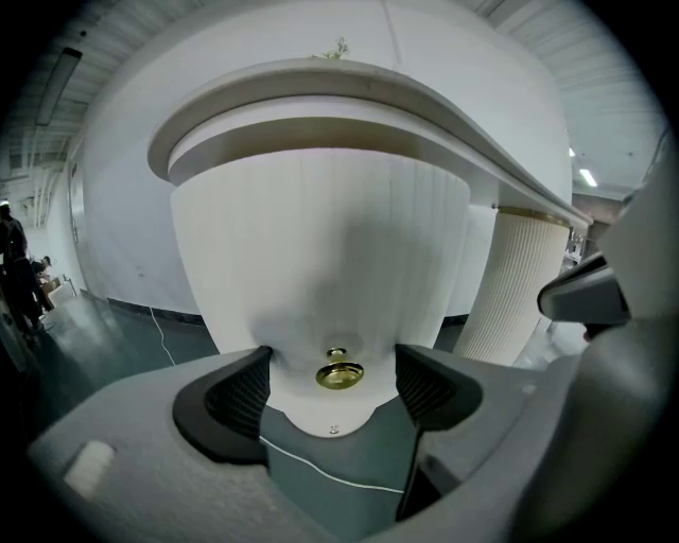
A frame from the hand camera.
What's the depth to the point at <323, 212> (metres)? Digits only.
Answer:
0.060
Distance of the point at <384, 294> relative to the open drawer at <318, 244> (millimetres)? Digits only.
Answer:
40
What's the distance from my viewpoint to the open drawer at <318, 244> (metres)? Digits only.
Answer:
0.065
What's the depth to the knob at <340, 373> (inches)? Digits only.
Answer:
3.0
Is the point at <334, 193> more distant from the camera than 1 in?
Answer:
Yes
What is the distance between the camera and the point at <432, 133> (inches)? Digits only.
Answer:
3.5
